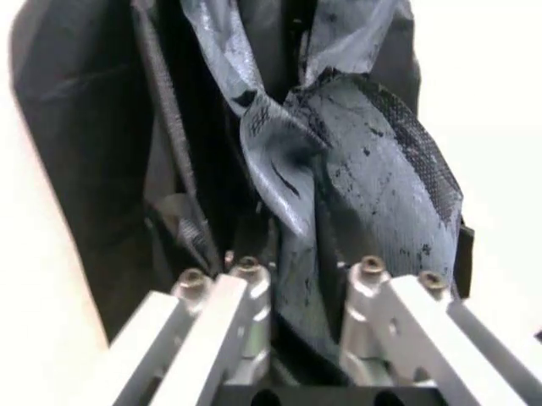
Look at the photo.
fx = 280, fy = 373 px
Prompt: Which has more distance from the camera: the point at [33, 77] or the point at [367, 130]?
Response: The point at [33, 77]

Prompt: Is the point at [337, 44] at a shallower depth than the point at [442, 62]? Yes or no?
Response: Yes

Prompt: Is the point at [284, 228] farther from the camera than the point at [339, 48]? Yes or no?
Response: No

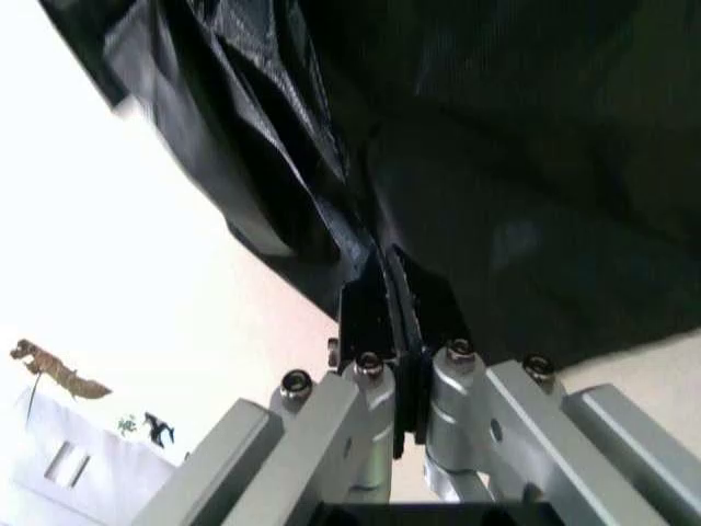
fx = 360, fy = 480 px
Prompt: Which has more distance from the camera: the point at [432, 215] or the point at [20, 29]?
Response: The point at [20, 29]

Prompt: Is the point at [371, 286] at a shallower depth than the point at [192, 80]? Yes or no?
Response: Yes

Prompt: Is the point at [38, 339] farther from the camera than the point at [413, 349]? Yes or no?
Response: Yes

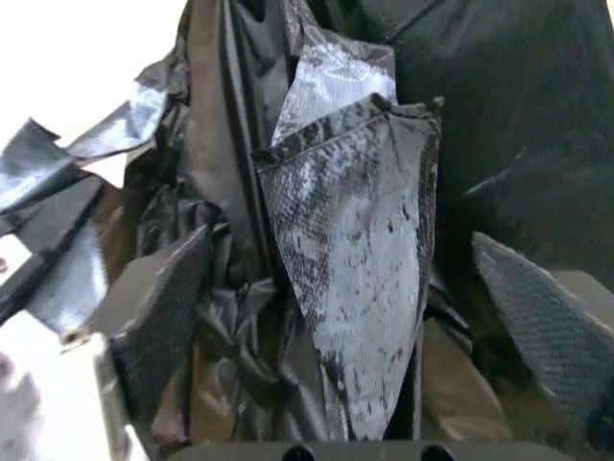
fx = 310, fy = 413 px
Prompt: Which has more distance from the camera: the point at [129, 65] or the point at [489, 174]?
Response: The point at [129, 65]

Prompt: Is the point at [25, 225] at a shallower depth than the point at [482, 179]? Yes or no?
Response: Yes

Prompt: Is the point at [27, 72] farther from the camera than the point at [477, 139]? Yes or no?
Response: Yes

